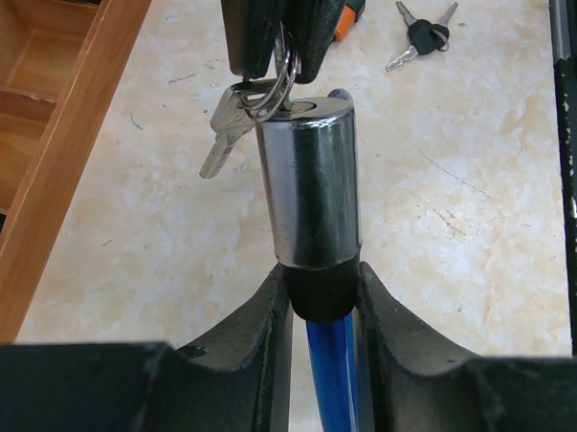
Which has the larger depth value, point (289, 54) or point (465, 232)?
Point (465, 232)

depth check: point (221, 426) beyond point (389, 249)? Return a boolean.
False

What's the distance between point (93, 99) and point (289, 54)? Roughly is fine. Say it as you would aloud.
Thirty centimetres

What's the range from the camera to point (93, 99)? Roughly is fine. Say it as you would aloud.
Thirty-four centimetres

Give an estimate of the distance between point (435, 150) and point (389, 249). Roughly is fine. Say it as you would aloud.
Ten centimetres

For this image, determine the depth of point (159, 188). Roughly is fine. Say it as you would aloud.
Thirty-four centimetres

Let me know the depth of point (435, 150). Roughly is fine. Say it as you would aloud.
Thirty-four centimetres

